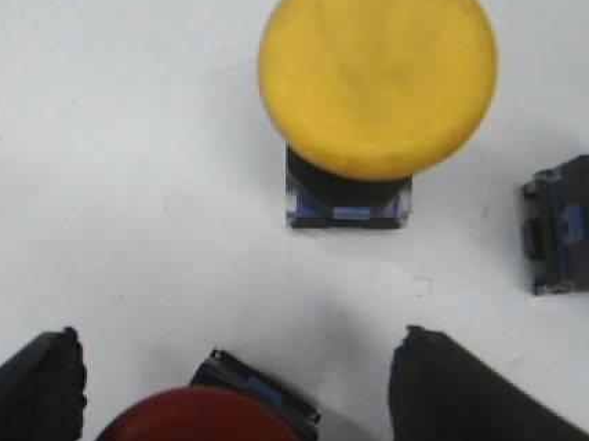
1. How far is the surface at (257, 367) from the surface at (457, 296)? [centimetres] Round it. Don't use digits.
five centimetres
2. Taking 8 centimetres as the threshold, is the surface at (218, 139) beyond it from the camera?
yes
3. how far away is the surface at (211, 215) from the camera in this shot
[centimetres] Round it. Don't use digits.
eighteen centimetres
